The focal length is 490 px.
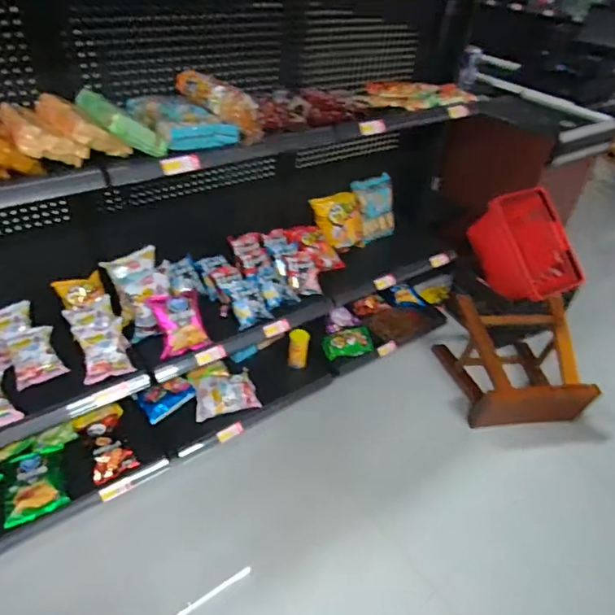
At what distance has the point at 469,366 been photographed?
1921 millimetres

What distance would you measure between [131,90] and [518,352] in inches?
69.18

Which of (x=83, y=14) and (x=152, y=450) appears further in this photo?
(x=152, y=450)

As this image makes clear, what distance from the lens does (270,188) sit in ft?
5.89

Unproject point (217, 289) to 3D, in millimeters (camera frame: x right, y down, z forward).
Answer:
(-308, -63, 1683)

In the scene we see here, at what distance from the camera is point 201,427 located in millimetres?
1709

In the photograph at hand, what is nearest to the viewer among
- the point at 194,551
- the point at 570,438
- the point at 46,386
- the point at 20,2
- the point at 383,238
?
the point at 20,2

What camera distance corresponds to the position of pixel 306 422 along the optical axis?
184.8 cm

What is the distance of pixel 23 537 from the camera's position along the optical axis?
1.43 meters

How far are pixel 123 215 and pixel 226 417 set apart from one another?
759mm

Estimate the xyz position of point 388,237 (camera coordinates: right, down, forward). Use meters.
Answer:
(0.354, -0.304, 2.148)

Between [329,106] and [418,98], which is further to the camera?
[418,98]

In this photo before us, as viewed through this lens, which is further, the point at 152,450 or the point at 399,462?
the point at 399,462

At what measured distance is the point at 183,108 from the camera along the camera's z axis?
1278 millimetres

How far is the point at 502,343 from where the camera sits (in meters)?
2.10

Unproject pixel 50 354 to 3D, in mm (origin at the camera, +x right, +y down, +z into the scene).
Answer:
(-744, 136, 1423)

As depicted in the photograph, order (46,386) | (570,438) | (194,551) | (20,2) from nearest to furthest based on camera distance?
(20,2), (46,386), (194,551), (570,438)

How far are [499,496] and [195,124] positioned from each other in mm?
1660

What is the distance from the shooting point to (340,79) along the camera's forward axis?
168.1 centimetres

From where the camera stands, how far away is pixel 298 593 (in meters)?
1.70

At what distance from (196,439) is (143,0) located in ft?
4.26

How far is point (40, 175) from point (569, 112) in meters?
2.19

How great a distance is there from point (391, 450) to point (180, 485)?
2.606 feet
